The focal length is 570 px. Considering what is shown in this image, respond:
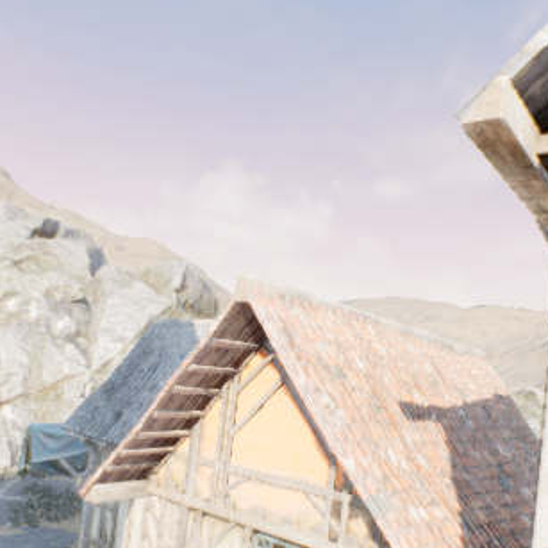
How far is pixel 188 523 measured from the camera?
7.80 m

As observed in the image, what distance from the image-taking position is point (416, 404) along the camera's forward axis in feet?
26.9

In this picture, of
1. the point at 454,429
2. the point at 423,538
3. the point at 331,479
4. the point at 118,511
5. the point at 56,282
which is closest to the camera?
the point at 423,538

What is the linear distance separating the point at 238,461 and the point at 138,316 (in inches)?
1221

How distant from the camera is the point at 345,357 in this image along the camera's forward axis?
7.15m

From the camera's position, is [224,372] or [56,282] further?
[56,282]

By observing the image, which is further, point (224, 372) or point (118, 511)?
point (118, 511)

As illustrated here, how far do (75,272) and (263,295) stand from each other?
38083mm

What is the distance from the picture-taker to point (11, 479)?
69.2 ft

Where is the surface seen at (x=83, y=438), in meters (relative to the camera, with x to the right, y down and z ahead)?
(-4.46, 3.87, 12.62)

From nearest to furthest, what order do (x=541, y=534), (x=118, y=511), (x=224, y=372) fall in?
(x=541, y=534)
(x=224, y=372)
(x=118, y=511)

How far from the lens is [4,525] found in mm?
15392

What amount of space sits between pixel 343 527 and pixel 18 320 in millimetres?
34359

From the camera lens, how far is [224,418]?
754cm

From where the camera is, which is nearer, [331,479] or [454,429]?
[331,479]

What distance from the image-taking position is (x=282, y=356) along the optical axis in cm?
611

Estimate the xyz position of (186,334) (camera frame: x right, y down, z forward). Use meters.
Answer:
(-2.27, 1.64, 14.36)

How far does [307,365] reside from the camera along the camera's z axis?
6.23 m

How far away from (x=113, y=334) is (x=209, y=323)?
918 inches

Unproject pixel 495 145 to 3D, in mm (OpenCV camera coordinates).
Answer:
(1406, -783, 3917)

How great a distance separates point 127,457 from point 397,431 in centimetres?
360

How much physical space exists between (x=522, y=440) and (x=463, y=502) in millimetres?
5603

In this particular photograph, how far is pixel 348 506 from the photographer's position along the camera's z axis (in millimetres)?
6257
